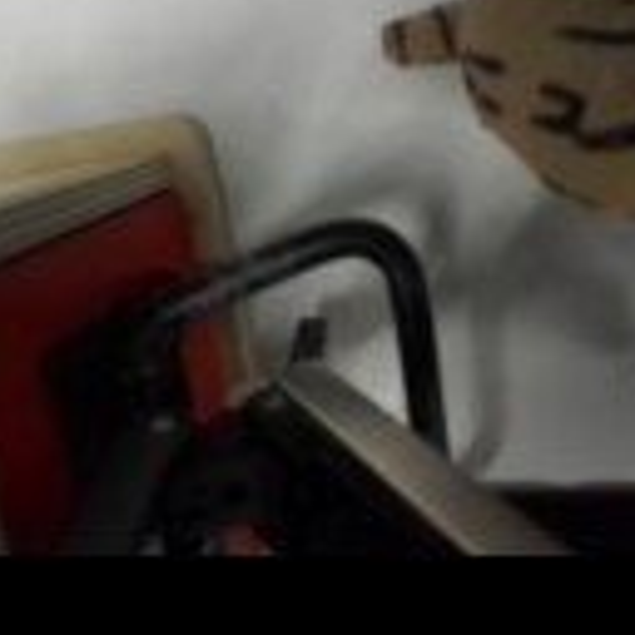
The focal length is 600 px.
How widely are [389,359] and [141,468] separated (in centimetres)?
9.0

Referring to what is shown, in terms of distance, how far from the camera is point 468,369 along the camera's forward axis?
0.17m

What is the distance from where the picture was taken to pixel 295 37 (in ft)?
0.49

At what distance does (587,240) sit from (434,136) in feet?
0.16

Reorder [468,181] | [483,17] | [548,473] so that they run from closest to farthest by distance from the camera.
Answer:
[483,17], [468,181], [548,473]

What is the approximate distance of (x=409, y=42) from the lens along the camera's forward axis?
0.447ft

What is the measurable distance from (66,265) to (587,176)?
0.300ft

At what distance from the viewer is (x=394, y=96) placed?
0.15 meters

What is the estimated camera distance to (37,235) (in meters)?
0.11

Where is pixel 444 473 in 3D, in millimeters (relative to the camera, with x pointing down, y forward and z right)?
(21, 83, 17)

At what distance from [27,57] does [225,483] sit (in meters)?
0.13

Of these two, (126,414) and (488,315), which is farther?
(488,315)

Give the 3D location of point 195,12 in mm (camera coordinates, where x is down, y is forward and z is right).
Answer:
(-79, 151, -32)

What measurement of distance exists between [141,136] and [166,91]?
1.4cm

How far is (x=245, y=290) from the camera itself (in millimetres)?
117

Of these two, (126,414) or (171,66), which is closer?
(126,414)

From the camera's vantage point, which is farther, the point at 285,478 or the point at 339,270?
the point at 339,270

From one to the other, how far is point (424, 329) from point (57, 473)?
0.228 ft

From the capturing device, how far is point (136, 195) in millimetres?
141

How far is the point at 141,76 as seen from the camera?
160 mm

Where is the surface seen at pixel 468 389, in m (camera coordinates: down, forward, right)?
(0.021, 0.172, 0.044)

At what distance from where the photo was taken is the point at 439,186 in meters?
0.15

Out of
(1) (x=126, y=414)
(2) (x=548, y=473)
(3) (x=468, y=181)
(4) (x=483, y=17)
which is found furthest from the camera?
(2) (x=548, y=473)
